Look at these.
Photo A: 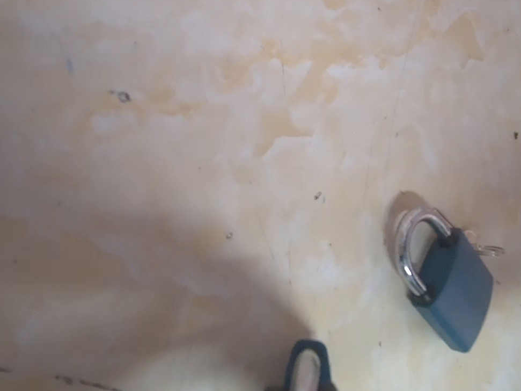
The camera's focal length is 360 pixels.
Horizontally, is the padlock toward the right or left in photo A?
right

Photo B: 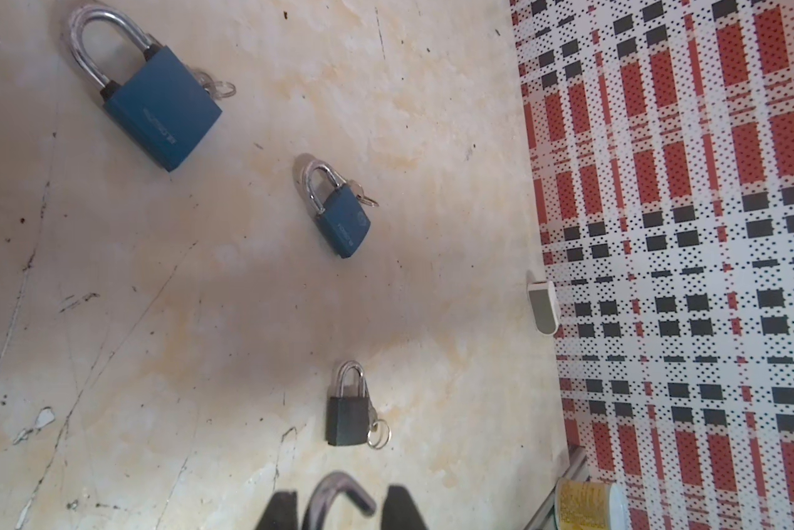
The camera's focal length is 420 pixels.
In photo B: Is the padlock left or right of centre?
left

